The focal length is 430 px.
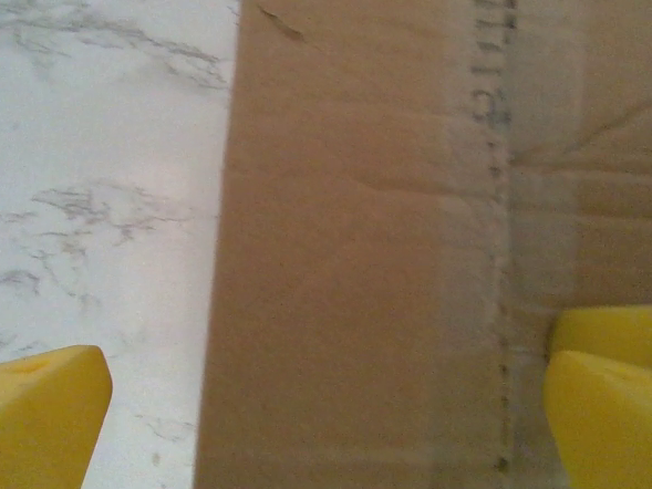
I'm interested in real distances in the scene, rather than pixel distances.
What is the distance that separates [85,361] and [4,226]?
24.0 cm

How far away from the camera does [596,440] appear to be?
8.0cm

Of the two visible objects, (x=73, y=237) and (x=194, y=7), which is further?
(x=194, y=7)

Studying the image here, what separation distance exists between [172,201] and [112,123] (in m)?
0.067

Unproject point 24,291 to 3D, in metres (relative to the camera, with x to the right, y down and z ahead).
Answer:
(-0.186, 0.029, 0.264)

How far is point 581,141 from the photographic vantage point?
122mm

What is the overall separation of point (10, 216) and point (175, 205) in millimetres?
104

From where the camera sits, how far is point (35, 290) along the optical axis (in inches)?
10.42

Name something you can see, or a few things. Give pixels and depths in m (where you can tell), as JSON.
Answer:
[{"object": "express box", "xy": [347, 195]}, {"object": "bare marble table", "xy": [92, 173], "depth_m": 0.275}]

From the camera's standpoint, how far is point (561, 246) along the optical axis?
0.120 meters

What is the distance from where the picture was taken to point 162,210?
0.898ft

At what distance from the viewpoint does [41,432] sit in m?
0.075

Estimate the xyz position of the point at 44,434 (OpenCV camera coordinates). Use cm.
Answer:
(-5.0, 3.3, 7.6)

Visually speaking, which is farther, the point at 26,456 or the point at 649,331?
the point at 649,331

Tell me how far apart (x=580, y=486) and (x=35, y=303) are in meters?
0.290

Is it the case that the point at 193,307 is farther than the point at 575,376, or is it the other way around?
the point at 193,307

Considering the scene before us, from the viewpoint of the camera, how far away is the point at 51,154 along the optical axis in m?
0.276

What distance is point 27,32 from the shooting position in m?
0.286
